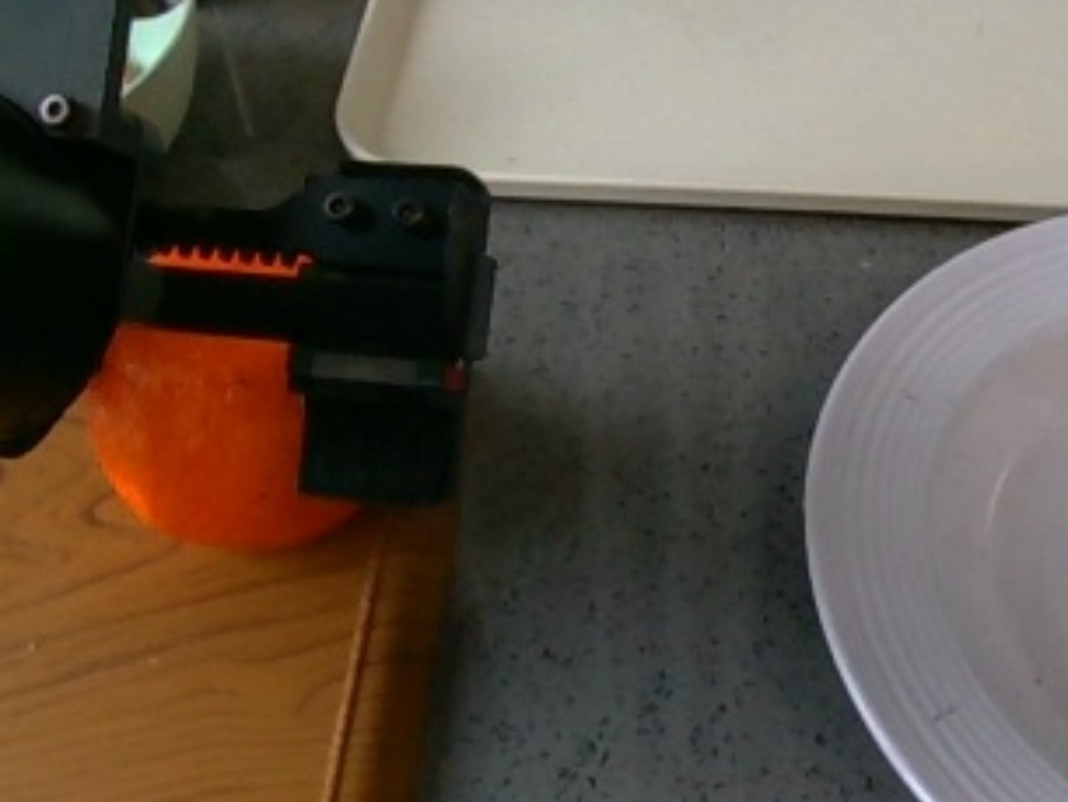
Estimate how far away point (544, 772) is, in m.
0.316
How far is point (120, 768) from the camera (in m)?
0.294
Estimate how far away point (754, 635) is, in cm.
33.7
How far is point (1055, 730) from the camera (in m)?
0.312
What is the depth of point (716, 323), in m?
0.404
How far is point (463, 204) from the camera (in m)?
0.231
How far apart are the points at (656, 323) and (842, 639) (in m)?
0.134
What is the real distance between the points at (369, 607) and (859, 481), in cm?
12.0
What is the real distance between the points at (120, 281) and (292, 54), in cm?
28.7
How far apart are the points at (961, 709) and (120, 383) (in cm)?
19.5
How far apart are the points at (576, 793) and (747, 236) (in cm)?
18.7
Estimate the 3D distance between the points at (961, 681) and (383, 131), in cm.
26.8
